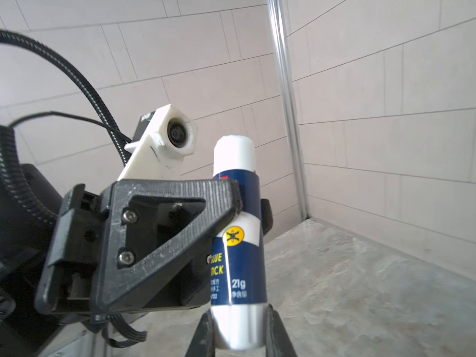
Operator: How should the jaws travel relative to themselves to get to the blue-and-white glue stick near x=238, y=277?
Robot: Left 0.0 cm; up 1.9 cm; forward 0.7 cm
